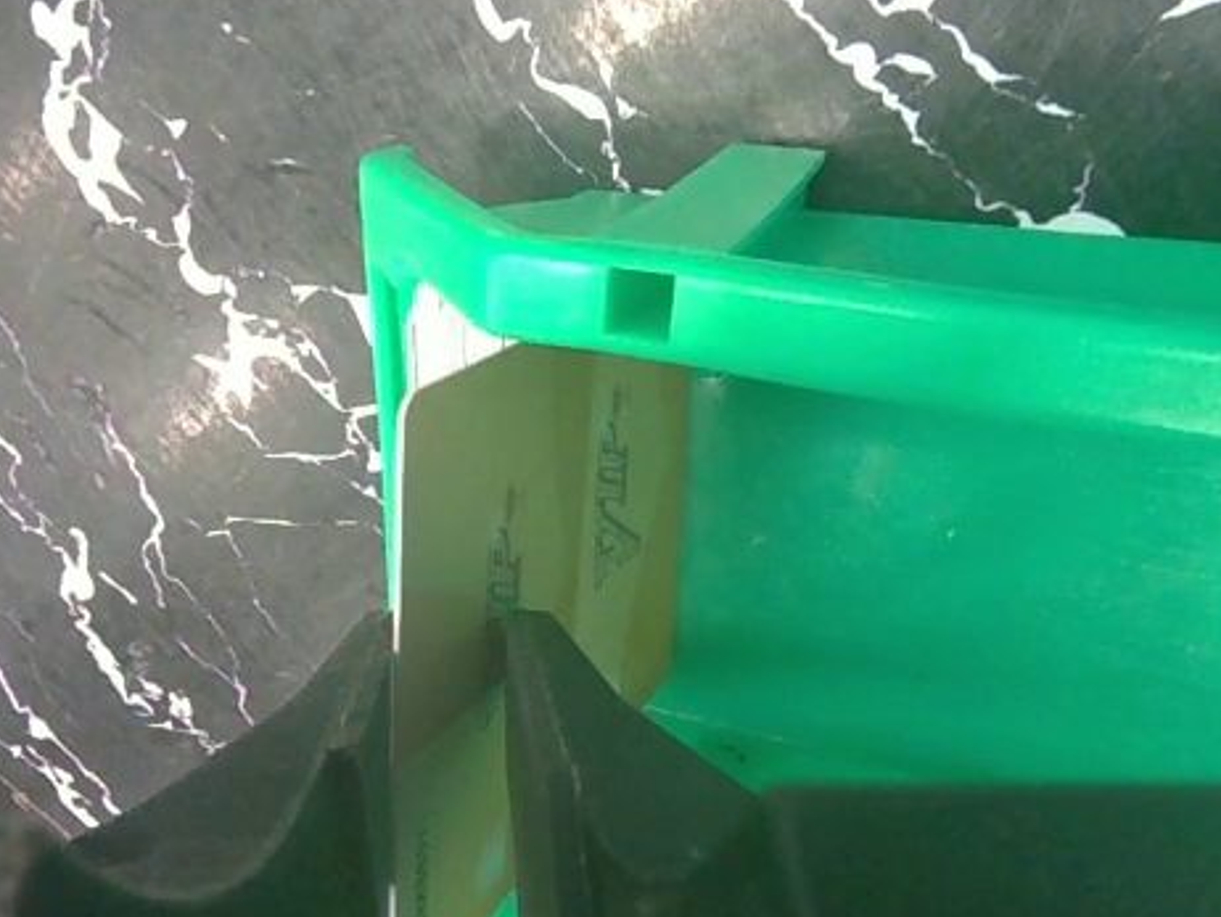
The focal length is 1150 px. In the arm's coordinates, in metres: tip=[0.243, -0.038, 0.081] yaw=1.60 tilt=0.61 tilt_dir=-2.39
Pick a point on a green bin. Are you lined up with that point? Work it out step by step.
Green bin: at (1137, 500)
Going straight down, the gripper lands at: (611, 444)
Error right in the image ≈ 0.083 m
Error up in the image ≈ 0.006 m (as if seen from straight overhead; perspective puts the point's pixel below the landing spot)
Image right, in the arm's axes = (cos(yaw), sin(yaw)) = (cos(1.60), sin(1.60)) = (-0.029, 1.000)
Image up, in the arm's axes = (-sin(yaw), cos(yaw)) = (-1.000, -0.029)
Move = error right × image right + error up × image up = 0.083 × (-0.029, 1.000) + 0.006 × (-1.000, -0.029) = (-0.008, 0.083) m
Goal = tip + move = (0.243, -0.038) + (-0.008, 0.083) = (0.235, 0.045) m
Distance to move = √((-0.008)² + 0.083²) = 0.083 m
Lined up (within 0.02 m)? 0.083 ≥ 0.02, so no
